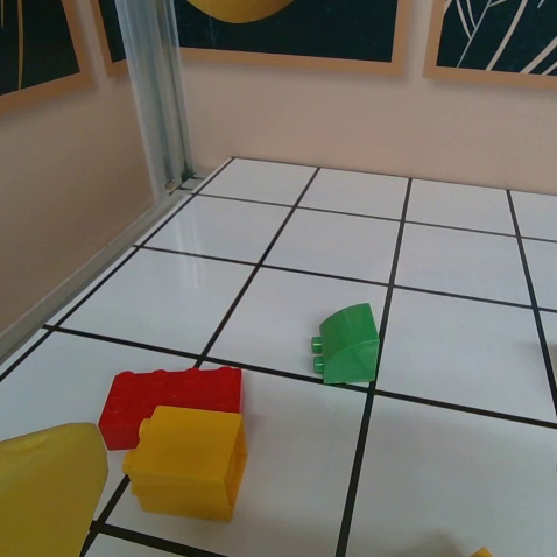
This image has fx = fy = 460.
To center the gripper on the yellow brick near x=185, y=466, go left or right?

left

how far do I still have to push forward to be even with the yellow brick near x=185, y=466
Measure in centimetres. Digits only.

5.9

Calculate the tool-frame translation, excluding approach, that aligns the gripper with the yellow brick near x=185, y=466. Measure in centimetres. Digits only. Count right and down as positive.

[-5.6, 7.3]

